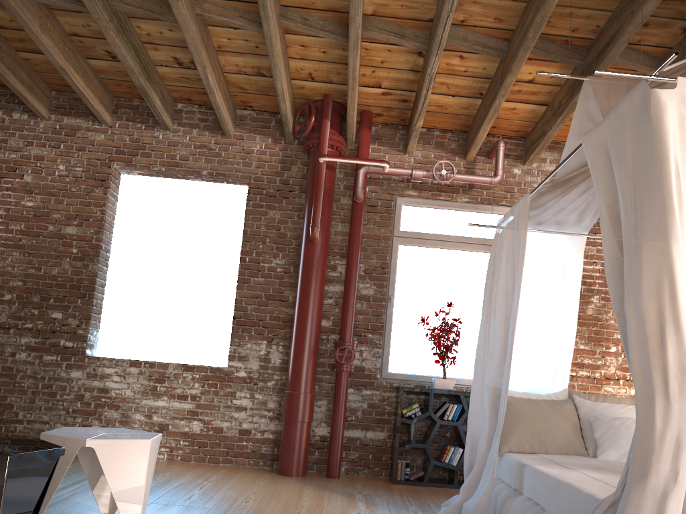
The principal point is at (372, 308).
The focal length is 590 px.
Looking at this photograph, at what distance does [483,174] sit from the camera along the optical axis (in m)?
5.79

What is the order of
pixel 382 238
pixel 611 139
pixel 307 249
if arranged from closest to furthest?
pixel 611 139
pixel 307 249
pixel 382 238

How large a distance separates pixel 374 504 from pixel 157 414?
2.32 meters

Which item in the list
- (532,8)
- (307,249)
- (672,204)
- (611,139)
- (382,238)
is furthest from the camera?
(382,238)

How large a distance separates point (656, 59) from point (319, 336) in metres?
3.46

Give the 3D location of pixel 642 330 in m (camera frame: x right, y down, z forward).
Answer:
(0.99, 0.08, 2.17)

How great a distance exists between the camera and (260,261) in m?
5.59

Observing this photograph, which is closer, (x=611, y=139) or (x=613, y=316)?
(x=611, y=139)

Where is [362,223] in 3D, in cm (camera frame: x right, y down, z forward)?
(-9, -78, 546)

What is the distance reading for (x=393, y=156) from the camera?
577 cm

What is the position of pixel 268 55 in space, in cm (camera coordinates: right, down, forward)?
(-77, -185, 433)

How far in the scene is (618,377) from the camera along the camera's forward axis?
5.62 m

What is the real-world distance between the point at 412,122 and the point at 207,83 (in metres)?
1.77

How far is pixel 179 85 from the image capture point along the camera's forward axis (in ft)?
17.6

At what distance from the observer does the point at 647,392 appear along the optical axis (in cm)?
214

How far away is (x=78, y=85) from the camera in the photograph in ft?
16.3

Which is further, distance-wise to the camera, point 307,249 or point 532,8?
point 307,249

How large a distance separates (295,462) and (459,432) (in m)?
1.46

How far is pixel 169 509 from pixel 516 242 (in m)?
2.72

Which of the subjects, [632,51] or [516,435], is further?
[632,51]

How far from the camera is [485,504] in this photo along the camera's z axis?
3.48 metres

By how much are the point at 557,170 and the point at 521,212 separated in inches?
20.8

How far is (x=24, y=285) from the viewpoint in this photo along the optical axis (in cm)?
545
